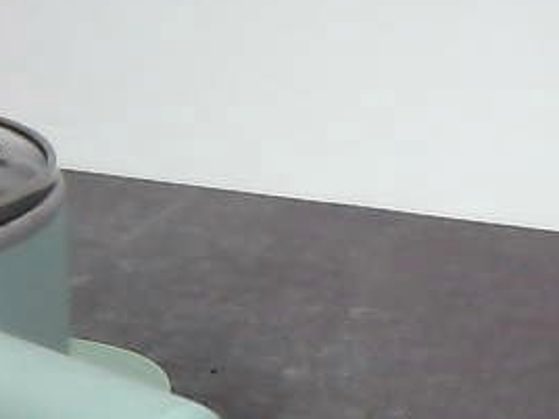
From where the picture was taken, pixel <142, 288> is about 59.1 cm away.
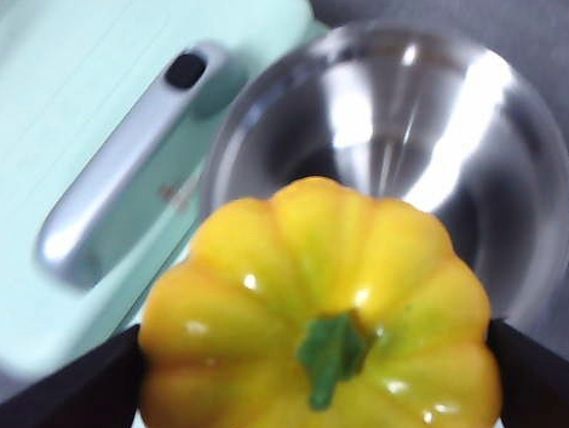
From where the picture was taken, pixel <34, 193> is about 29.9 cm away.
